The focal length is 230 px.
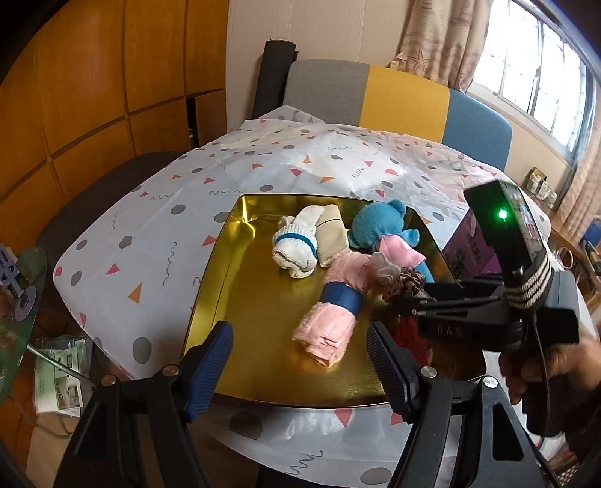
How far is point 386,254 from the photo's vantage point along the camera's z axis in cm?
27.5

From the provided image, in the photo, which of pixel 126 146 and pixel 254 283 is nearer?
pixel 254 283

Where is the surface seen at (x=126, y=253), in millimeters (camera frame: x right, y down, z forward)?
(-282, -13, 300)

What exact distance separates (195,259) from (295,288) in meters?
0.15

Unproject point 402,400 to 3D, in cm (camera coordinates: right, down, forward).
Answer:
(3.7, 4.9, 6.5)

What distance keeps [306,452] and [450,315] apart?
164mm

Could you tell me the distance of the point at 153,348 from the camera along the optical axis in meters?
0.20

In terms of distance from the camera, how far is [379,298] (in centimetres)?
27.0

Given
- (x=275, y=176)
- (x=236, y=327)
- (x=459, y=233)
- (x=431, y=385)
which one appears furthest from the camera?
(x=275, y=176)

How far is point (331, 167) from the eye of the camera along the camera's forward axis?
49.0 centimetres

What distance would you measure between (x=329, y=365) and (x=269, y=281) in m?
0.13

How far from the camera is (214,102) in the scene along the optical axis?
108.9 cm

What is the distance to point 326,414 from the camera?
178 mm

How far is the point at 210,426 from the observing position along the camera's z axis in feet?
0.53

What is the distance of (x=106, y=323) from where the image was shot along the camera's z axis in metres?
0.22

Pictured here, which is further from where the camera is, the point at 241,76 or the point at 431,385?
the point at 241,76

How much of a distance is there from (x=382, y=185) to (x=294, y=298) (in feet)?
1.23
